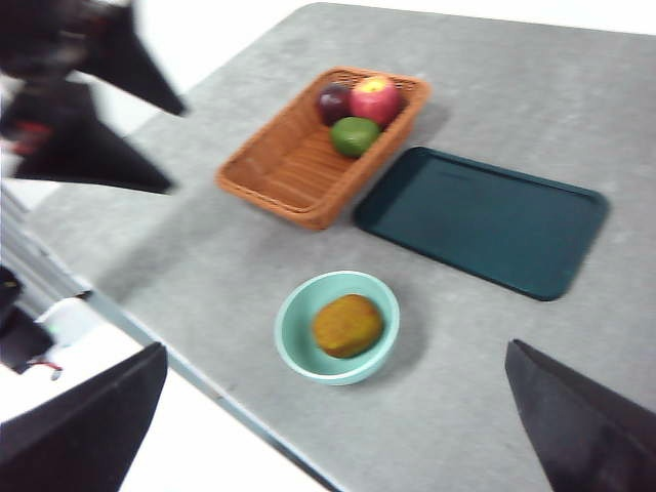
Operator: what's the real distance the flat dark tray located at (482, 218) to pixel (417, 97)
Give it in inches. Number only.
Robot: 7.9
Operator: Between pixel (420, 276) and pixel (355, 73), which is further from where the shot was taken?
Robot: pixel (355, 73)
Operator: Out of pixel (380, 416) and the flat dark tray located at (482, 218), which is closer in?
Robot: pixel (380, 416)
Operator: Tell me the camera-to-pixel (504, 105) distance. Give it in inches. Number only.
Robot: 27.0
